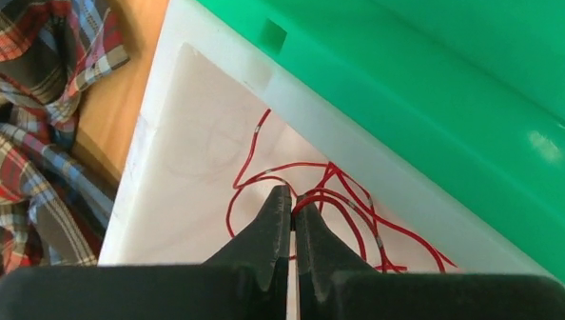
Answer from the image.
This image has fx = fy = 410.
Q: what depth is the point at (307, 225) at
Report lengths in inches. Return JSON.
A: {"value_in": 4.3}
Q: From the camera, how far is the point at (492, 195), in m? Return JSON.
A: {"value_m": 0.072}
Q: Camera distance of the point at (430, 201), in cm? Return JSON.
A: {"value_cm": 7.9}
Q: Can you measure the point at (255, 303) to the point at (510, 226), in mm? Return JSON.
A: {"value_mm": 52}
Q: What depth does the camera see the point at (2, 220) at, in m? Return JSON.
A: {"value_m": 0.298}
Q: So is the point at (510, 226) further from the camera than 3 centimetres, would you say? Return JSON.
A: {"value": true}
